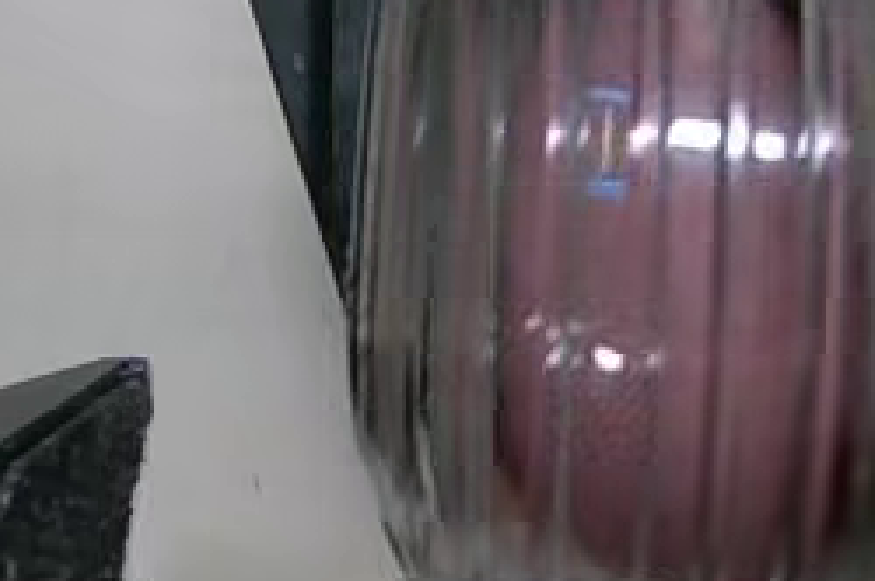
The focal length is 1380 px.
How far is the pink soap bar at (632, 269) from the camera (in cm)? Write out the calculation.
Real size ≈ 2.0 cm
Endpoints: (509, 269), (859, 269)
Size in the image = 859 - 509 = 350 px
Distance = focal length × real size / size in the image = 1380 × 2.0 / 350 = 7.9 cm
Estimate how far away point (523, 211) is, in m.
0.082
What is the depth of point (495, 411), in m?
0.082
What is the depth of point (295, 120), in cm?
12.4
